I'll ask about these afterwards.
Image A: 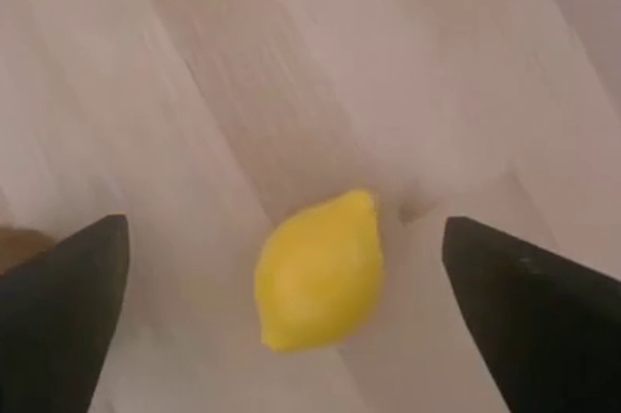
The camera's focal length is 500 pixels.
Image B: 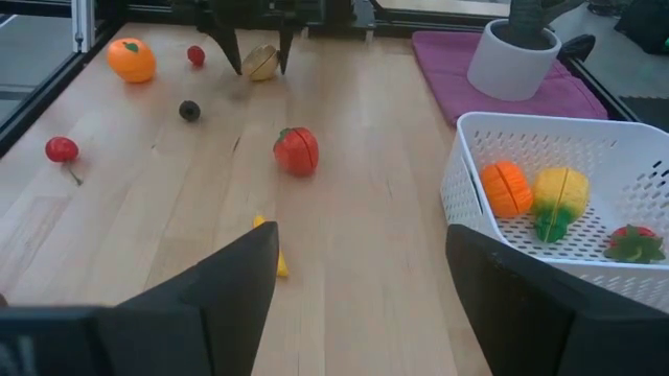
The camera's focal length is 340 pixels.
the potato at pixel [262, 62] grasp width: 4.5 cm
